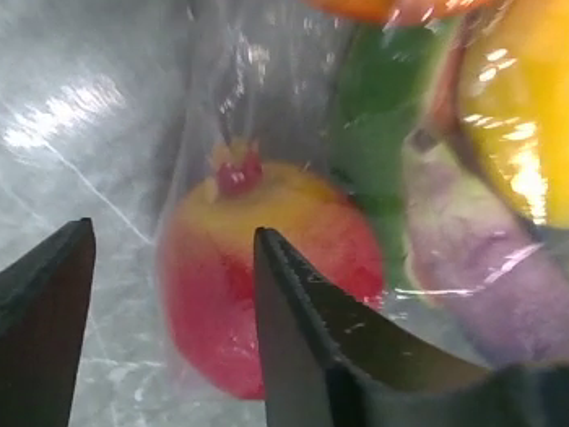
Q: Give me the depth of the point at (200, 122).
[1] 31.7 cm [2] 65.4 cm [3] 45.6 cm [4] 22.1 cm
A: [4]
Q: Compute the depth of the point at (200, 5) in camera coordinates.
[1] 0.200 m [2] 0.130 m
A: [1]
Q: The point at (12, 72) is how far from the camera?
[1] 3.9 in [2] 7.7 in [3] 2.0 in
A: [2]
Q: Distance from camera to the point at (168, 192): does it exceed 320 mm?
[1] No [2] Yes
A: [1]
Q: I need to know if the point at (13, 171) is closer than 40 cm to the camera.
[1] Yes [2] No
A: [1]
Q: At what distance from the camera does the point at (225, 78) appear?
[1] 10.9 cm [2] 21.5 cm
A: [2]
